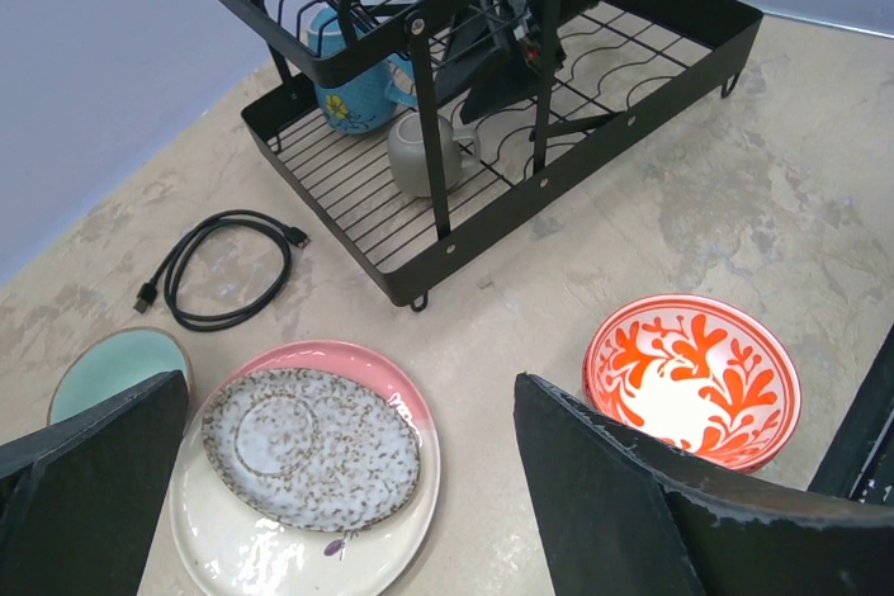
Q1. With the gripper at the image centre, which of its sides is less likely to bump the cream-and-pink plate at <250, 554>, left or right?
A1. right

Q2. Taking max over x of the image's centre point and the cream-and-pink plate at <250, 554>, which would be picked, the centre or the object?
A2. the centre

